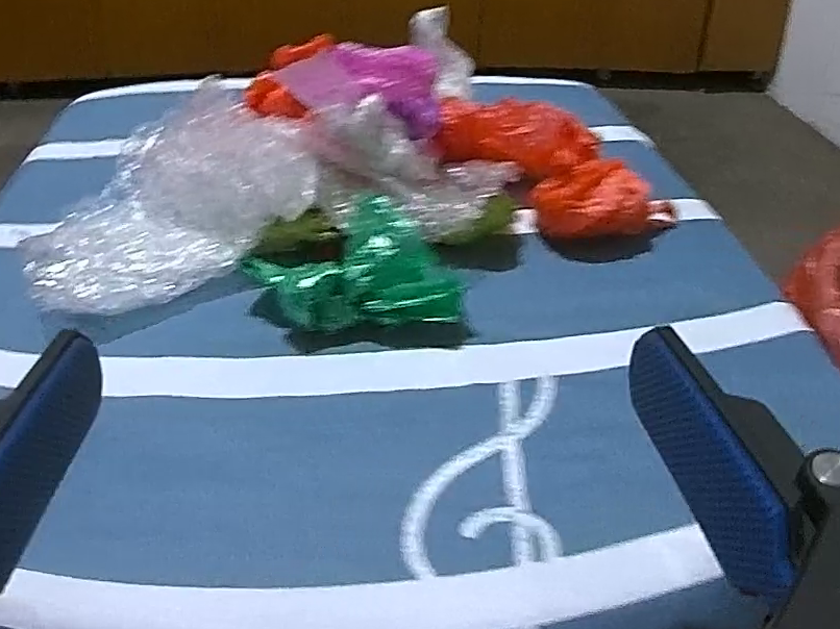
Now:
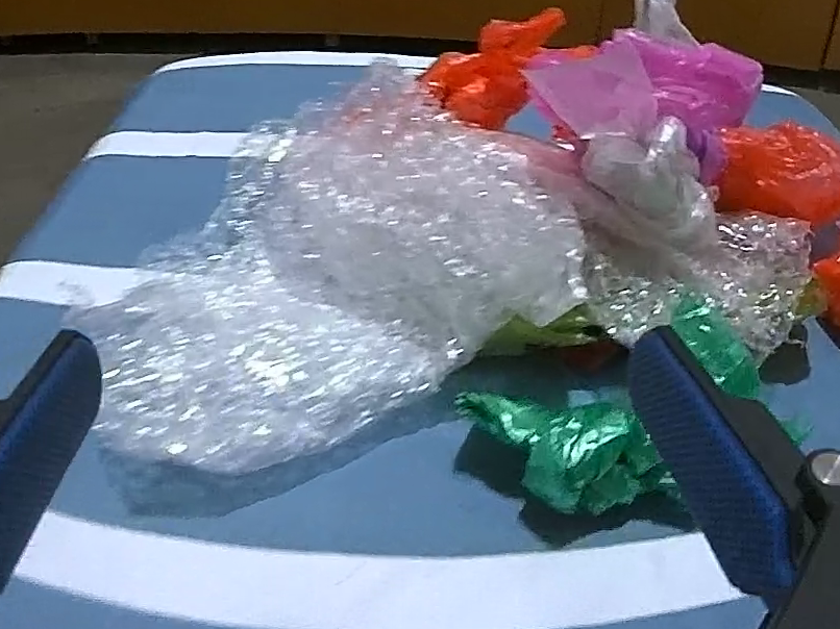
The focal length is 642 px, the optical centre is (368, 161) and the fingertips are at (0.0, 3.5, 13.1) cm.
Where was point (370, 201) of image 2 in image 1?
[196, 159]
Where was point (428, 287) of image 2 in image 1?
[228, 204]
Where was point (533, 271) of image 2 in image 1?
[285, 188]
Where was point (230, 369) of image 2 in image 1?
[114, 259]
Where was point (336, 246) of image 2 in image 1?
[177, 189]
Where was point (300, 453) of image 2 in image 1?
[153, 302]
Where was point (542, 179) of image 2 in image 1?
[308, 142]
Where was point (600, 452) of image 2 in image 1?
[318, 283]
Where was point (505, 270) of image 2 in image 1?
[269, 187]
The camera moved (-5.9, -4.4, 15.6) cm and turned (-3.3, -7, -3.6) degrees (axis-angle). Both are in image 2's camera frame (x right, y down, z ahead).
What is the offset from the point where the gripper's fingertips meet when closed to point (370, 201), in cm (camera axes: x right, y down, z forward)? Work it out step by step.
Same point in image 1: (196, 159)
Lens distortion: too large to triangulate
Estimated depth ≈ 24.4 cm
Right of the camera = (x − centre x) × depth ÷ focal length = (370 − 368) × 24.4 ÷ 642 = 0.1 cm
Down from the camera = (y − centre y) × depth ÷ focal length = (201 − 161) × 24.4 ÷ 642 = 1.5 cm
From the fingertips = (right, down, depth) − fingertips = (0.1, 1.5, 24.4) − (0.0, 3.5, 13.1) = (0.1, -2.0, 11.3) cm
Is that point where the fingertips would close? no
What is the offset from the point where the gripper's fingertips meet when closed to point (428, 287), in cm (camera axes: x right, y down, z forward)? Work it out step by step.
Same point in image 1: (228, 204)
Lens distortion: small
Without the rotation = (228, 204) rotated by (3.3, 7, 3.6) degrees = (307, 160)
Parallax in y = 160 − 287 = -127 px
Pixels from centre = 160 − 161 = -1 px
Depth = (focal length × move down − pixels from centre × move ahead) ÷ parallax = (642 × (-4.4) − (-1) × 15.6) ÷ (-127) = (-2824.8 − (-15.6)) ÷ (-127) = -2809.2 ÷ (-127) = 22.1 cm
Right of the camera = (x − centre x) × depth ÷ focal length = (428 − 368) × 22.1 ÷ 642 = 2.1 cm
Down from the camera = (y − centre y) × depth ÷ focal length = (287 − 161) × 22.1 ÷ 642 = 4.3 cm
From the fingertips = (right, down, depth) − fingertips = (2.1, 4.3, 22.1) − (0.0, 3.5, 13.1) = (2.1, 0.8, 9.0) cm
Is that point where the fingertips would close? no
